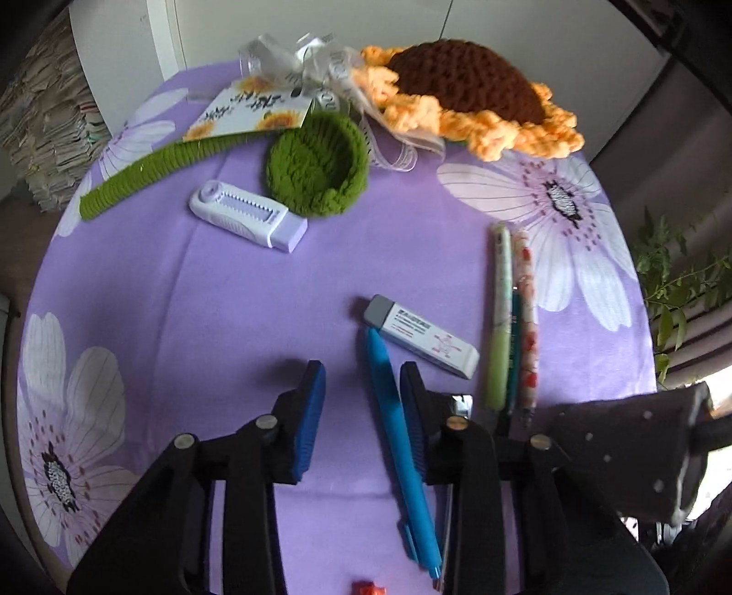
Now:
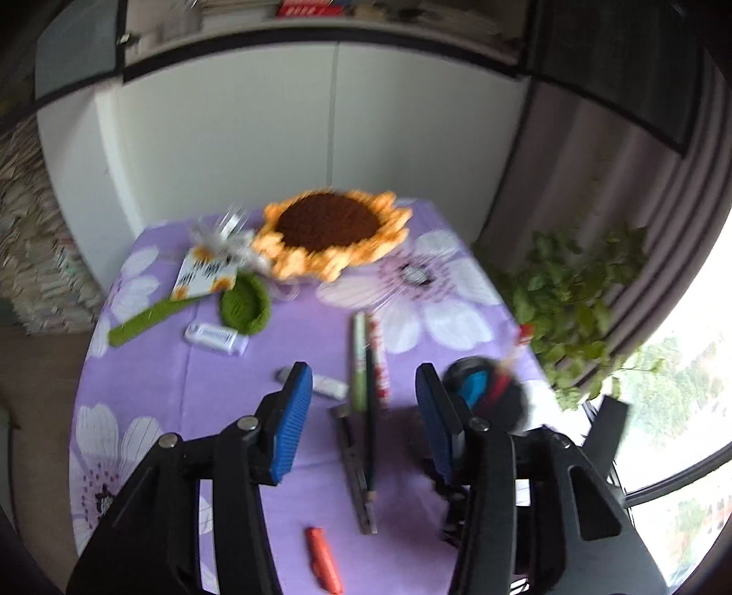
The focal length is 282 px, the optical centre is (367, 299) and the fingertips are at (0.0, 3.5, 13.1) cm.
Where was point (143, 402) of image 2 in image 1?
[105, 320]
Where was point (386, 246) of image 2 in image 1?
[565, 146]
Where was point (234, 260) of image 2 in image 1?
[308, 92]
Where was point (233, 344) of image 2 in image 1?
[277, 229]
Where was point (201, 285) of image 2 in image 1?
[240, 120]
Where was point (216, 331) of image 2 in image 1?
[249, 201]
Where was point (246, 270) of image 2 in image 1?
[332, 104]
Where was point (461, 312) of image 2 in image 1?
[610, 276]
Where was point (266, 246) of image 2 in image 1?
[371, 80]
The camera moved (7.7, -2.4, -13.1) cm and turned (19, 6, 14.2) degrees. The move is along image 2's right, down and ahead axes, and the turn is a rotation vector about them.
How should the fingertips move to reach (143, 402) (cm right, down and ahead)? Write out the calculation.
Same point in image 1: (105, 320)
Lens distortion: too large to triangulate
Depth by eye ~ 21.2 cm
Right of the camera ~ -23.8 cm
Down from the camera ~ 11.0 cm
From the fingertips = (right, down, depth) - fingertips = (-23.8, 11.0, 21.2) - (0.0, 3.5, 13.1) = (-23.8, 7.5, 8.1) cm
Between the fingers? no
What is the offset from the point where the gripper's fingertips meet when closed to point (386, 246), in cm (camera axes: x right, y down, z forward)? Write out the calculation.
Same point in image 1: (565, 146)
Lens distortion: too large to triangulate
Depth by eye ~ 32.8 cm
Right of the camera = (x - centre x) * depth / focal length = (386 - 367) * 32.8 / 282 = 2.2 cm
Down from the camera = (y - centre y) * depth / focal length = (246 - 299) * 32.8 / 282 = -6.2 cm
From the fingertips = (right, down, depth) - fingertips = (2.2, -6.2, 32.8) - (0.0, 3.5, 13.1) = (2.2, -9.7, 19.7) cm
Between the fingers? no
